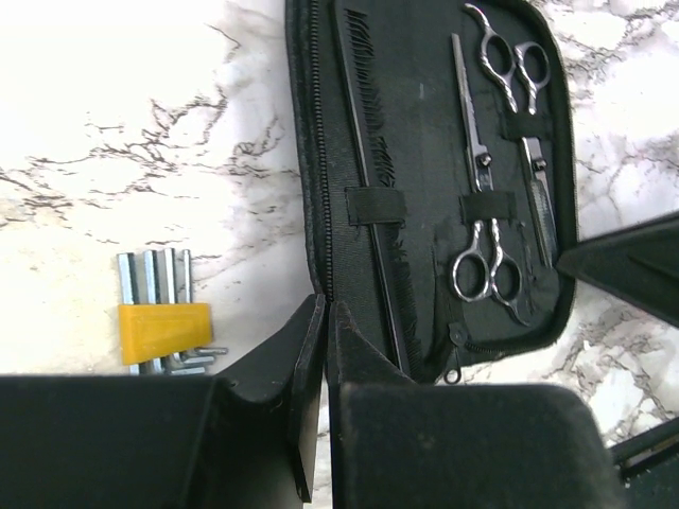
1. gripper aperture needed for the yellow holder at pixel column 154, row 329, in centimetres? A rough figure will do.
2 cm
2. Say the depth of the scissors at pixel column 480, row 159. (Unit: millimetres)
224 mm
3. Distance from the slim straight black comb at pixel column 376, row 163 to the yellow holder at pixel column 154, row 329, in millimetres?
115 mm
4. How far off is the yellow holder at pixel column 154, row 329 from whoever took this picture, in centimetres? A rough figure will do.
16 cm
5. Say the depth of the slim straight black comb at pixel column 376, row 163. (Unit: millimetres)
185 mm
